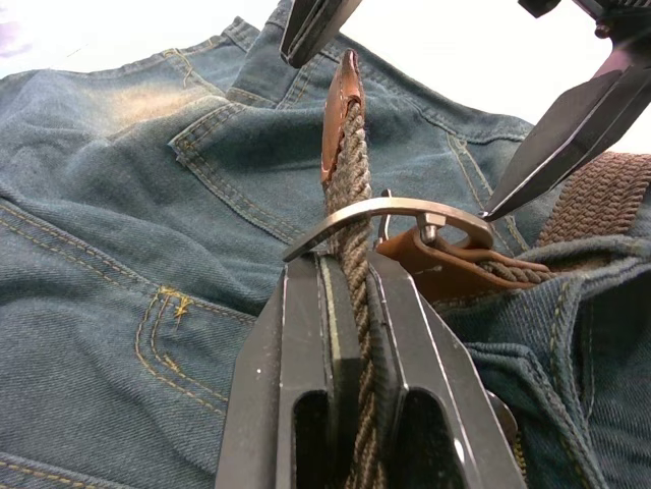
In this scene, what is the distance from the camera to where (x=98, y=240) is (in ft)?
0.60

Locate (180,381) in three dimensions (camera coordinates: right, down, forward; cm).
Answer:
(-5.0, 5.0, 14.5)

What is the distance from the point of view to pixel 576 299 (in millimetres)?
82

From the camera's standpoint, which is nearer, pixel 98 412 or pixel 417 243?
pixel 417 243

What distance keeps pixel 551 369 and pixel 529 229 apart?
121 mm

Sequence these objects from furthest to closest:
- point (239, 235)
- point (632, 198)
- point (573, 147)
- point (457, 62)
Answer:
point (457, 62), point (239, 235), point (632, 198), point (573, 147)

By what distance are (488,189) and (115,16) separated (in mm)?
353

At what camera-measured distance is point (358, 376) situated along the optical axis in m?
0.06

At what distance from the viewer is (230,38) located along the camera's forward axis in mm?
344

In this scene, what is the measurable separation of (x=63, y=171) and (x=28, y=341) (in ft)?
0.33

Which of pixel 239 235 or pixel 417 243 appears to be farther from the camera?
pixel 239 235

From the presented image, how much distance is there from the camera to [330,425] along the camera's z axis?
0.06 meters

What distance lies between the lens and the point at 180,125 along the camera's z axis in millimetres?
221

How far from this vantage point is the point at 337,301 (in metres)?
0.07

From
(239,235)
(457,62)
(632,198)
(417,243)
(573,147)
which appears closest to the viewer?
(417,243)

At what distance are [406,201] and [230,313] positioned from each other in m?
0.11

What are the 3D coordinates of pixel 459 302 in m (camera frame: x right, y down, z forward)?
(0.037, 0.016, 0.106)

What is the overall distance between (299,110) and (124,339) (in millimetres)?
154

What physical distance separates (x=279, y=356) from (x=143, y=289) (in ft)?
0.42

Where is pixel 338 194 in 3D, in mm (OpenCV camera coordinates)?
(4, -12, 96)

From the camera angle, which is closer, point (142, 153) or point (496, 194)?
point (496, 194)

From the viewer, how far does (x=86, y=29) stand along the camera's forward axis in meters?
0.34

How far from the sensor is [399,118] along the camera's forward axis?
24.8 cm
